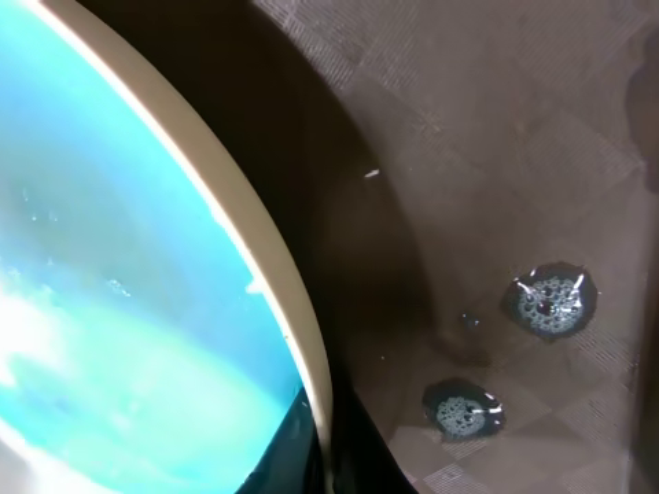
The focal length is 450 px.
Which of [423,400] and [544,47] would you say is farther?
[423,400]

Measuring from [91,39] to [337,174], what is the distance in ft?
0.140

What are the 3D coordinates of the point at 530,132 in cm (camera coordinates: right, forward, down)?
(2.7, 6.0, -1.6)

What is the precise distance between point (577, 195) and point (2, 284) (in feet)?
0.460

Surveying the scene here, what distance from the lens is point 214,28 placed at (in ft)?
0.229

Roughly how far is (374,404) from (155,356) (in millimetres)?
54

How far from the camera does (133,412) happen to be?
12.5cm

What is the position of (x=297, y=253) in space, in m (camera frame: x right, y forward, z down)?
(-0.006, 0.084, 0.001)

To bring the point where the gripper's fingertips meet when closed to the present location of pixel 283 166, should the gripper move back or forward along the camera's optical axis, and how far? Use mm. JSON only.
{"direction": "back", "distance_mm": 18}

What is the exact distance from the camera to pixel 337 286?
84 mm

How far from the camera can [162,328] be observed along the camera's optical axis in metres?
0.103

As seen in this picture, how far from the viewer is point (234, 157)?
0.261ft

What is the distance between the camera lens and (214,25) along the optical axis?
7.0cm

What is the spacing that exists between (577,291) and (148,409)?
0.109 meters

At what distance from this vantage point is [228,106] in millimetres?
75

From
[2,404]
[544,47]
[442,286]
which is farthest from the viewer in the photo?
[2,404]

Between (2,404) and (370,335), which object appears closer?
(370,335)

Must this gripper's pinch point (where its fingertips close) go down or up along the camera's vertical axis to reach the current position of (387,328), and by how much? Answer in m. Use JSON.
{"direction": "up", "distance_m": 0.019}

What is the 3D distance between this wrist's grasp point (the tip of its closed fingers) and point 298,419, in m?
0.020

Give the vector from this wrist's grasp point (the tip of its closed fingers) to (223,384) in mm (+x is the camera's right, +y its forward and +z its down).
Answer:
(-24, 9, -2)

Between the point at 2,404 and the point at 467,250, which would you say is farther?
the point at 2,404

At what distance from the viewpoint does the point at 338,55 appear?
0.065 meters

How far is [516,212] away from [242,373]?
0.067m

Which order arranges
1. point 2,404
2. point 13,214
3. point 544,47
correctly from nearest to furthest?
point 544,47 < point 13,214 < point 2,404

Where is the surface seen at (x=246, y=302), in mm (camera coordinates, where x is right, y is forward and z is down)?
(-17, 89, 11)

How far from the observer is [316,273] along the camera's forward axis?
0.277ft
